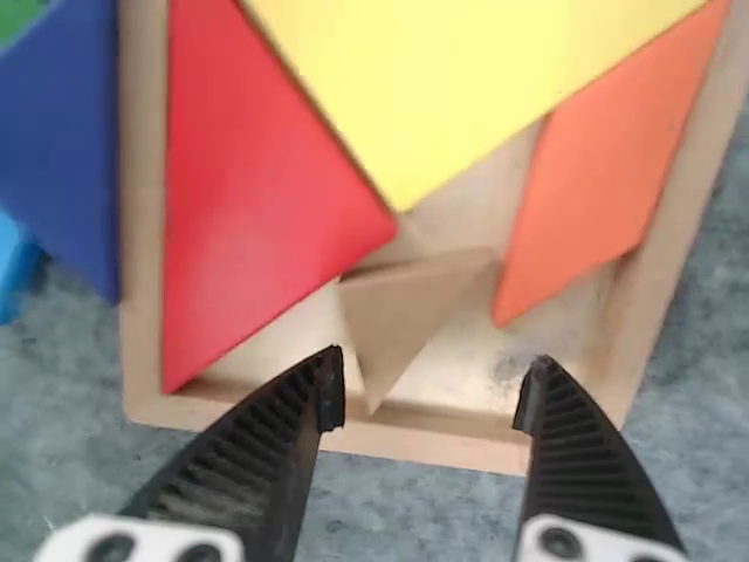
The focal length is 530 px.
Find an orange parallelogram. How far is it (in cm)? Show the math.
Pixel: (597, 189)
Edge pixels: (540, 136), (664, 181)
Apparent size = √((664 - 540)² + (181 - 136)²) = 132 px
True size ≈ 2.8 cm
Distance from the camera = focal length × true size / apparent size = 530 × 2.8 / 132 = 11.2 cm
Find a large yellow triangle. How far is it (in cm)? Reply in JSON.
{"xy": [468, 82], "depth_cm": 11.2}
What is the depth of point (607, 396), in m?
0.131
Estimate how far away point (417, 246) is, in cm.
12.8
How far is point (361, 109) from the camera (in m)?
0.116
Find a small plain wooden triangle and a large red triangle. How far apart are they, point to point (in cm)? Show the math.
Small plain wooden triangle: pixel (404, 309), depth ≈ 13.1 cm
Large red triangle: pixel (259, 199), depth ≈ 12.4 cm
Difference in the image plane ≈ 4.3 cm
Depth difference = 13.1 - 12.4 = 0.7 cm
Total distance = √(difference in the image plane² + depth difference²) = √(4.3² + 0.7²) = 4.4 cm
